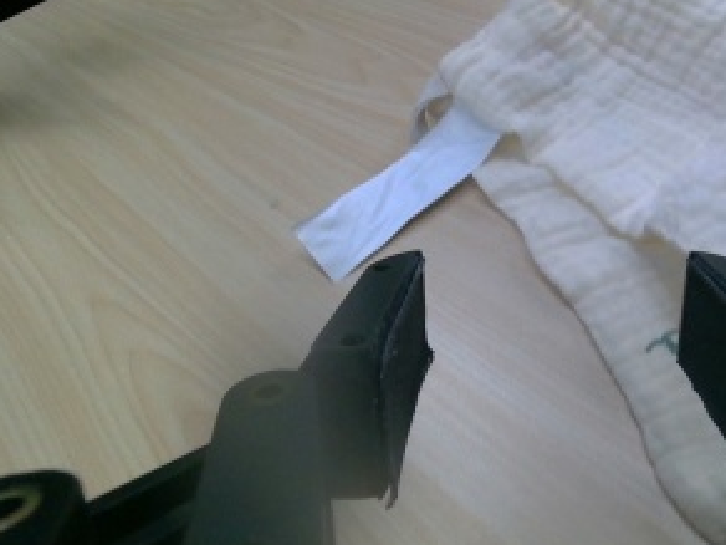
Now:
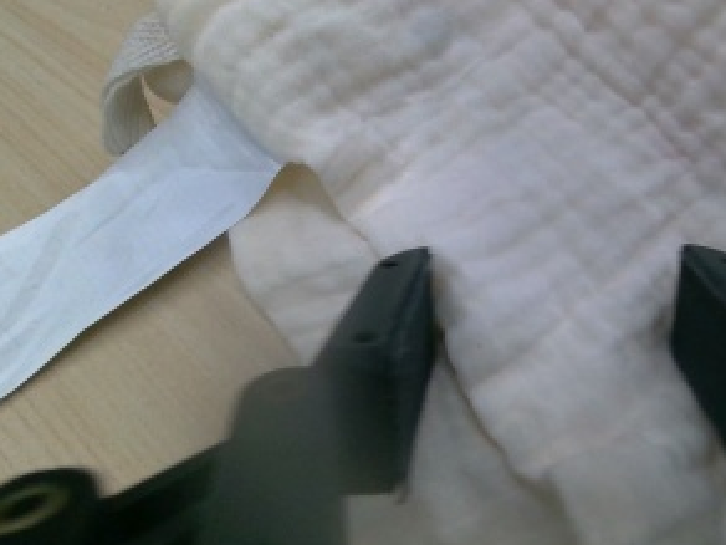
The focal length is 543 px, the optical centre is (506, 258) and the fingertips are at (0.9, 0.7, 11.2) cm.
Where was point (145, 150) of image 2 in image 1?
[427, 141]
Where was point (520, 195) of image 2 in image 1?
[620, 143]
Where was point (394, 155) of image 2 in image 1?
[551, 132]
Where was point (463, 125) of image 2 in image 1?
[585, 116]
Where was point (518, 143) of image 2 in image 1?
[615, 121]
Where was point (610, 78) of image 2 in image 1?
[660, 81]
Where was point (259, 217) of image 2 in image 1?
[488, 164]
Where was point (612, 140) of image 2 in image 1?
[665, 112]
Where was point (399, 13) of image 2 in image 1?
[548, 65]
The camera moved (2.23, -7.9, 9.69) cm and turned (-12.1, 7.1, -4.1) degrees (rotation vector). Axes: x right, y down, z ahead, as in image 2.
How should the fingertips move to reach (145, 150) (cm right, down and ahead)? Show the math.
Same point in image 1: (427, 141)
Lens distortion: small
Without the rotation = (427, 141) rotated by (12.1, -7.1, 4.1) degrees = (362, 0)
Disparity in x = 362 - 145 = 217 px
Pixels from centre = 362 - 506 = -144 px
Depth = (focal length * move right - pixels from centre * move ahead) / disparity = (543 * 2.23 - (-144) * 9.69) / 217 = (1210.89 - (-1395.36)) / 217 = 2606.25 / 217 = 12.0 cm
Right of the camera = (x - centre x) * depth / focal length = (145 - 506) * 12.0 / 543 = -8.0 cm
Down from the camera = (y - centre y) * depth / focal length = (150 - 258) * 12.0 / 543 = -2.4 cm
From the fingertips = (right, down, depth) - fingertips = (-8.0, -2.4, 12.0) - (0.9, 0.7, 11.2) = (-8.9, -3.1, 0.8) cm
If I closed now, would that point be between the fingertips? no
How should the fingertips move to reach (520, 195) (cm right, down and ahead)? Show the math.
Same point in image 1: (620, 143)
Lens distortion: small
Without the rotation = (620, 143) rotated by (12.1, -7.1, 4.1) degrees = (569, 26)
Disparity in y = 26 - 195 = -169 px
Pixels from centre = 26 - 258 = -232 px
Depth = (focal length * move down - pixels from centre * move ahead) / disparity = (543 * (-7.9) - (-232) * 9.69) / (-169) = (-4289.7 - (-2248.08)) / (-169) = -2041.62 / (-169) = 12.1 cm
Right of the camera = (x - centre x) * depth / focal length = (520 - 506) * 12.1 / 543 = 0.3 cm
Down from the camera = (y - centre y) * depth / focal length = (195 - 258) * 12.1 / 543 = -1.4 cm
From the fingertips = (right, down, depth) - fingertips = (0.3, -1.4, 12.1) - (0.9, 0.7, 11.2) = (-0.6, -2.1, 0.9) cm
If I closed now, would that point be between the fingertips? maybe
